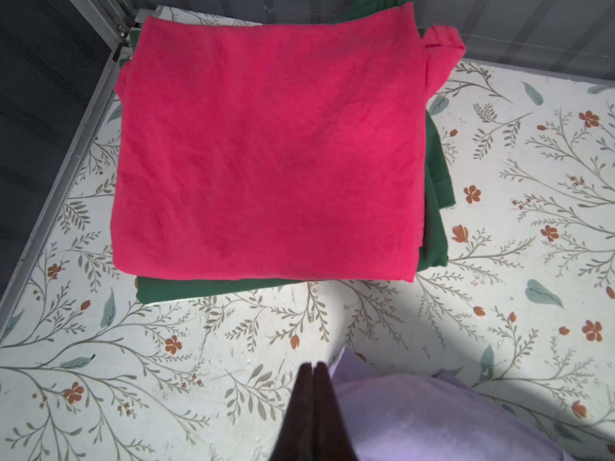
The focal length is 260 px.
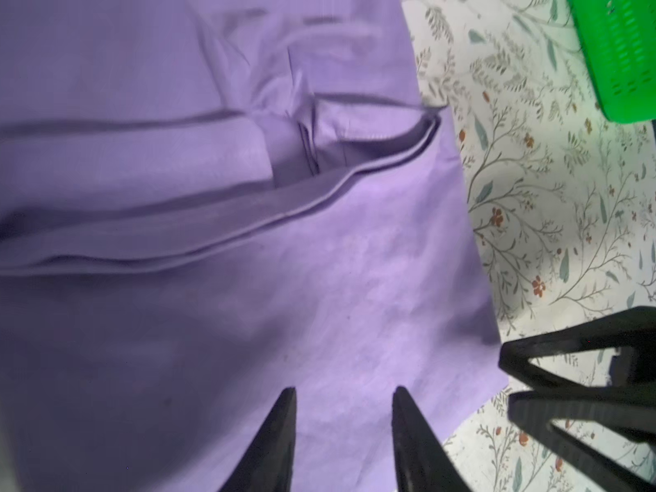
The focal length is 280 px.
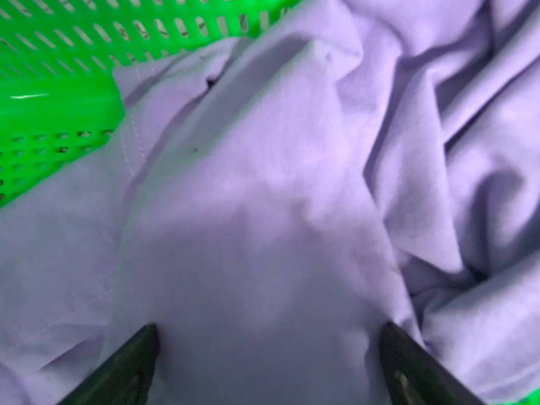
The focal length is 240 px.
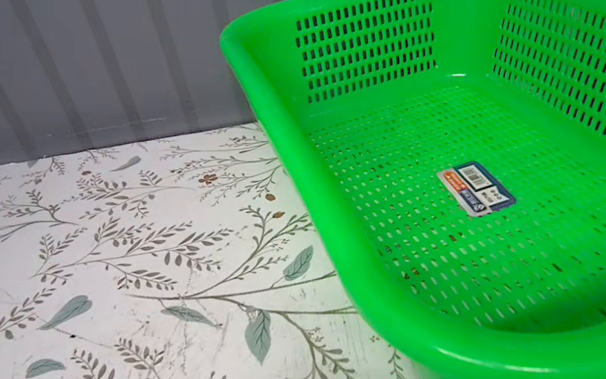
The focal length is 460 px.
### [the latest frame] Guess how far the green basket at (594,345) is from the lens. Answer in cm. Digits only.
11.5

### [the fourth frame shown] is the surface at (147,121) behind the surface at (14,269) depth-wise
yes

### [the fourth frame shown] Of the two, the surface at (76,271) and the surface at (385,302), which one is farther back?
surface at (76,271)

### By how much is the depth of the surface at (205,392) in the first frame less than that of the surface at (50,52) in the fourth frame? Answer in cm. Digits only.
24.0

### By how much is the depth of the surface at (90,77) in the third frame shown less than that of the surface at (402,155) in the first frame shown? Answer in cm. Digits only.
7.8

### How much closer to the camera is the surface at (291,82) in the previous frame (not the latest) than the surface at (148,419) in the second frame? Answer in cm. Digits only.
4.1

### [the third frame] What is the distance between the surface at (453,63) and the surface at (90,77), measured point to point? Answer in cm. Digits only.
14.1

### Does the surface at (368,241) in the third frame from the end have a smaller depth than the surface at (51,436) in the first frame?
yes

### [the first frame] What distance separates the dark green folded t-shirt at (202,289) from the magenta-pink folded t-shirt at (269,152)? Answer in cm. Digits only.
11.1

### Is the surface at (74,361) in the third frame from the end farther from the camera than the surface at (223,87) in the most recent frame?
no

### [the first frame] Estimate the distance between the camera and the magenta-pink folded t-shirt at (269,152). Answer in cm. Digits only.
19.0

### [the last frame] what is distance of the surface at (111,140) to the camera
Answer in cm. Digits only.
51.2

